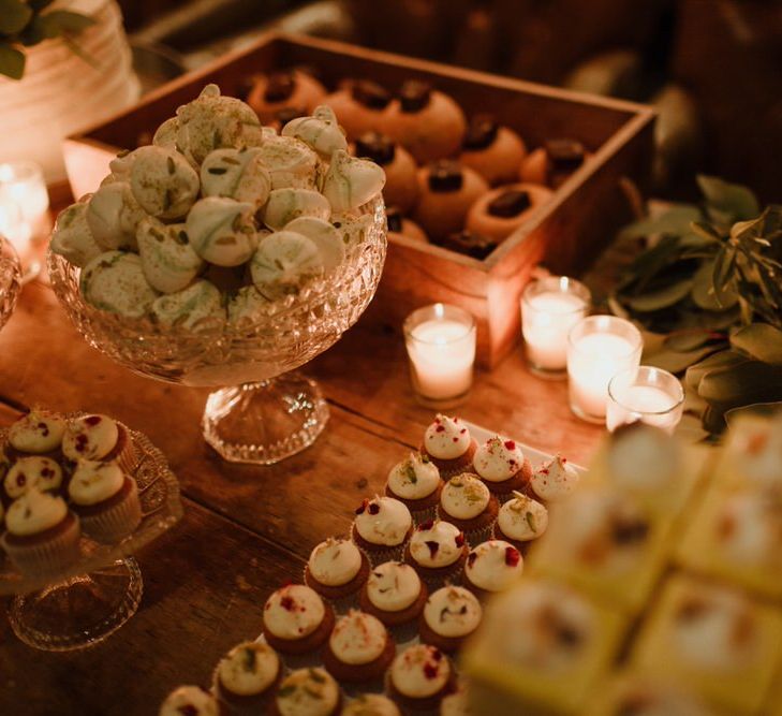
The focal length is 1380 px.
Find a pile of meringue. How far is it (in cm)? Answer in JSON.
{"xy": [219, 217], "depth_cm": 76.9}
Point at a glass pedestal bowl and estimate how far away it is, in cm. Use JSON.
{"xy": [245, 353], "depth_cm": 79.9}
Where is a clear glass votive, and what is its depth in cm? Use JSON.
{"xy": [599, 362], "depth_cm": 89.5}
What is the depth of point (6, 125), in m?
1.136
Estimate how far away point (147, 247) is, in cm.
78.0
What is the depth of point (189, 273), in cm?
78.0
